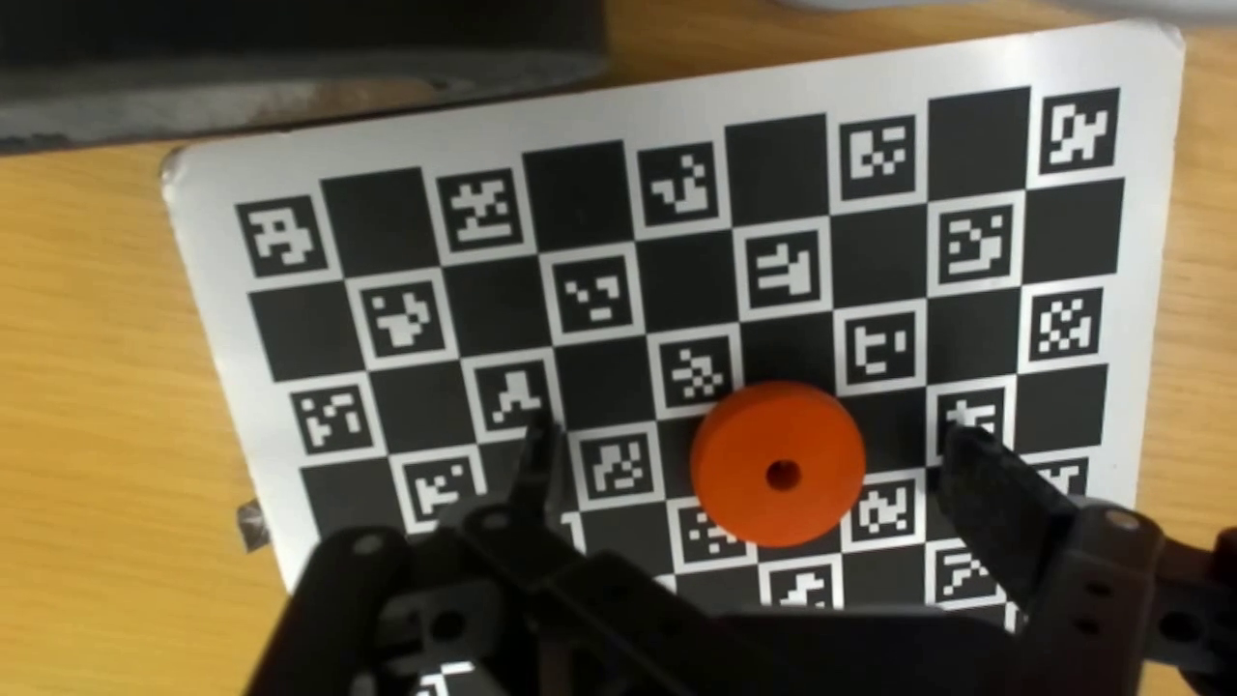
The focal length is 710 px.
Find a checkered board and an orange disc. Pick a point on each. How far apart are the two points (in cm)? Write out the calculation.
Checkered board: pixel (599, 378), depth ≈ 15.3 cm
Orange disc: pixel (779, 465), depth ≈ 15.8 cm
Gap in the image plane ≈ 4.5 cm
Depth gap = 15.8 - 15.3 = 0.5 cm
Distance = sqrt(gap in the image plane^2 + depth gap^2) = sqrt(4.5^2 + 0.5^2) = 4.5 cm
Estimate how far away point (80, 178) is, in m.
0.157
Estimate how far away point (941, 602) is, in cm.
17.3
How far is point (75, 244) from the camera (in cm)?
16.2
